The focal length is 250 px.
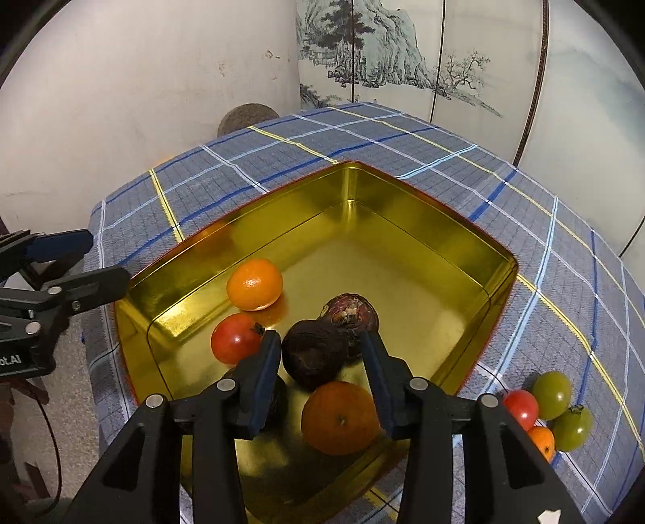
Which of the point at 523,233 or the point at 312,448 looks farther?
the point at 523,233

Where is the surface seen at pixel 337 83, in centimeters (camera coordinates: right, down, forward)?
(10.1, -110.3, 113.4)

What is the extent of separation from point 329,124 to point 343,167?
0.29m

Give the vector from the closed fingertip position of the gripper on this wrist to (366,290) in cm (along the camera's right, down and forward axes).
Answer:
(3.4, -2.4, 5.5)

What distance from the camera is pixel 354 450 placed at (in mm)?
96

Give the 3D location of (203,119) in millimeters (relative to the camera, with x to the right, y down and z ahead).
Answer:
(-720, -949, 1194)

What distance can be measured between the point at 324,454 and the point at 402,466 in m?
0.05

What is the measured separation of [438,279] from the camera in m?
0.19

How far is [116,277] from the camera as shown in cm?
9.6

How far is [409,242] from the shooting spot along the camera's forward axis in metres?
0.21

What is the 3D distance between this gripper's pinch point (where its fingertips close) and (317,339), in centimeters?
0.4

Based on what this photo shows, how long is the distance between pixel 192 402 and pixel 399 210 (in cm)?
20.8

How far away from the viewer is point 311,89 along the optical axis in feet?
4.31

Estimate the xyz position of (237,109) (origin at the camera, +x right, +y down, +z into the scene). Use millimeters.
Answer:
(-511, -1013, 1237)

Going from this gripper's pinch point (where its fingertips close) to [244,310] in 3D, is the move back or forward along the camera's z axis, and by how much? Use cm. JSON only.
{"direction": "forward", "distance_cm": 3.1}

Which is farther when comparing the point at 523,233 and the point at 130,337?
the point at 523,233

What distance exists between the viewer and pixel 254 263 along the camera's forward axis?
0.16 metres

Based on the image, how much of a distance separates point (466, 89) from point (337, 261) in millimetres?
959

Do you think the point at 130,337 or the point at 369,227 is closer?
the point at 130,337

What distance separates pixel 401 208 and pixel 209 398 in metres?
0.20

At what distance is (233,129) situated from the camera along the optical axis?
129.5 centimetres

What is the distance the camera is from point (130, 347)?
4.45 inches

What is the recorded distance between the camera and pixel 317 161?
31.9cm

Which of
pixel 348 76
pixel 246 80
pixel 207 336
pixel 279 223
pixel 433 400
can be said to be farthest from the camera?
pixel 246 80

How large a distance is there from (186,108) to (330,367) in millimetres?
1618

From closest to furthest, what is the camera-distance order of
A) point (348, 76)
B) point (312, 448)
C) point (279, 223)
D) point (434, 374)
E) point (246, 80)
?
point (312, 448), point (434, 374), point (279, 223), point (348, 76), point (246, 80)

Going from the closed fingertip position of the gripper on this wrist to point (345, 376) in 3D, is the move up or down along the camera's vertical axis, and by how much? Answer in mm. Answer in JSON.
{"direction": "down", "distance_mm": 28}
